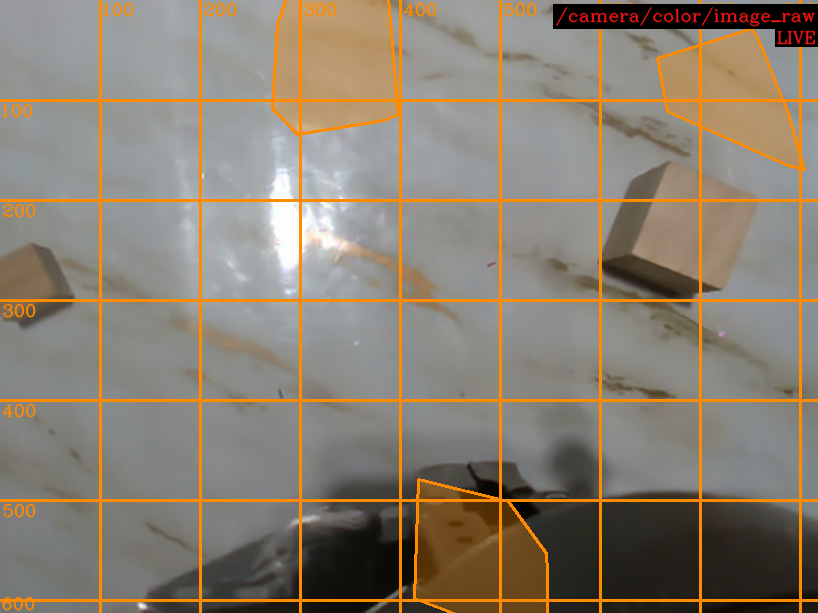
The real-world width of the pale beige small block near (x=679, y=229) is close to 0.062 metres.
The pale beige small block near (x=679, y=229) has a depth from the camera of 0.381 metres.
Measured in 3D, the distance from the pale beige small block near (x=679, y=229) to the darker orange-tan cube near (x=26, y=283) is 0.326 metres.
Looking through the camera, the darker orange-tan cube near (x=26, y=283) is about 0.391 metres away.
